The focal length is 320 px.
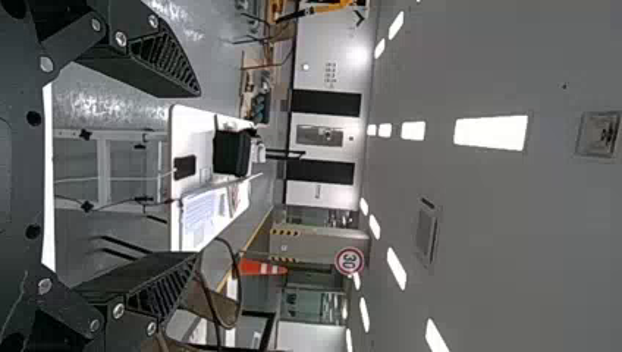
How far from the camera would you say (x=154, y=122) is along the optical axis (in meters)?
2.269

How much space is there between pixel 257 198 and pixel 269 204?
1.268 metres

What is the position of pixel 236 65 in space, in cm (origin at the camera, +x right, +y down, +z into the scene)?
(-95.6, -139.7, 405.0)

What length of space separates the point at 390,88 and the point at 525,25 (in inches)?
170.32

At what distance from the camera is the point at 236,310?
2134mm

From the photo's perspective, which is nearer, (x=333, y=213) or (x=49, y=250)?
(x=49, y=250)

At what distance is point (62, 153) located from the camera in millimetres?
1527

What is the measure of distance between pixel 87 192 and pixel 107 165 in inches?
23.95

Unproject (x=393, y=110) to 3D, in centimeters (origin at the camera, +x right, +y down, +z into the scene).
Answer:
(161.4, -125.5, 624.5)

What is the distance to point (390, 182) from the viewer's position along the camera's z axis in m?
6.079

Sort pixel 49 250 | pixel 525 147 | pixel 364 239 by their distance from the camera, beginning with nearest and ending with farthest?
1. pixel 49 250
2. pixel 525 147
3. pixel 364 239

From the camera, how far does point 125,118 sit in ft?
6.338

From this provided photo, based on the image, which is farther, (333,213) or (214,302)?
(333,213)

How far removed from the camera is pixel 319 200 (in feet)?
29.946

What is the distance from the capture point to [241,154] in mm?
1465

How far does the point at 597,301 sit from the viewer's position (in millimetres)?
1629

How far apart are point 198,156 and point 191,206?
204 millimetres

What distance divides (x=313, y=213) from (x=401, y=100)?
14.880ft

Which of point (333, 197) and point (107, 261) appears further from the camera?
point (333, 197)

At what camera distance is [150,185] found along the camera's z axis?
7.213ft

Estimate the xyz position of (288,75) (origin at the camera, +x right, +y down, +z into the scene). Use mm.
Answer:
(-646, -2721, 8724)

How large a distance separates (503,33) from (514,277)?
6.552ft

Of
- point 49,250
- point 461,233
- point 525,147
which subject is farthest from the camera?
point 461,233
